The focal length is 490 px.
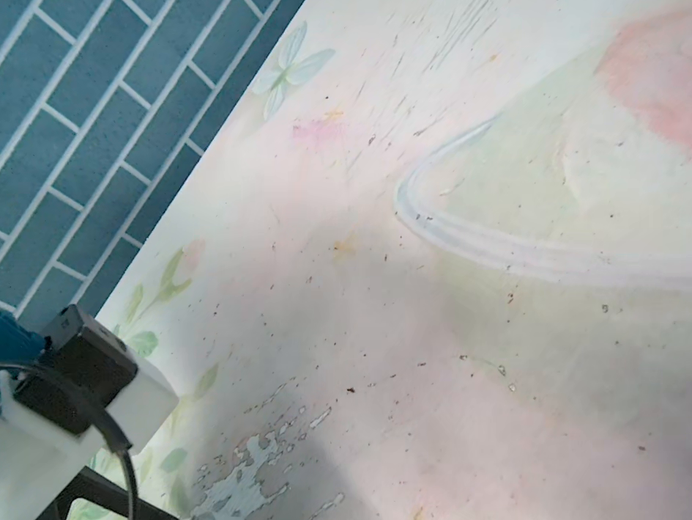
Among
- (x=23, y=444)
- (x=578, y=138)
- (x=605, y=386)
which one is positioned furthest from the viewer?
(x=578, y=138)

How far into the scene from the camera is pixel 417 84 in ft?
1.203

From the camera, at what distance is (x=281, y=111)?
485 mm

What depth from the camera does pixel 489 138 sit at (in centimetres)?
29.4

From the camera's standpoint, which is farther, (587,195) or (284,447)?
(284,447)

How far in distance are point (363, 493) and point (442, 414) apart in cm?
5.3

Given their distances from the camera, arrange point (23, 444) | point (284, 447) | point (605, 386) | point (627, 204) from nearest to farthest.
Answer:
point (23, 444) < point (605, 386) < point (627, 204) < point (284, 447)

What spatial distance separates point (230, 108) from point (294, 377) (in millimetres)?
414

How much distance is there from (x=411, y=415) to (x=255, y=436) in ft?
0.365

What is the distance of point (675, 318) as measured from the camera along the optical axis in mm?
181

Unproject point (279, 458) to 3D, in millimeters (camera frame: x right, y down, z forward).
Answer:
(-37, 107, 272)

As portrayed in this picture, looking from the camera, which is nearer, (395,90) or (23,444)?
(23,444)

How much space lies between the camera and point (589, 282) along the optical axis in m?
0.211

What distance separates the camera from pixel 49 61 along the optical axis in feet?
1.704

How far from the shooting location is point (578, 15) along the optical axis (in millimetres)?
297

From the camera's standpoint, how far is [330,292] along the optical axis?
1.033 feet

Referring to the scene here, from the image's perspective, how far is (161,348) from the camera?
0.419 m

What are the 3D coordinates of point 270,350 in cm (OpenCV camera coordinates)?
(-4.9, 5.8, 32.6)

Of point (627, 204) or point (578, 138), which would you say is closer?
point (627, 204)

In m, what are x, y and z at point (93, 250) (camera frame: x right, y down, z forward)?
(-0.285, -0.005, 0.584)

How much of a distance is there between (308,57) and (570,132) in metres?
0.310

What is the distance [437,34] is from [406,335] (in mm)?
226

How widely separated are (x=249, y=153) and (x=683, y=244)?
0.379 meters
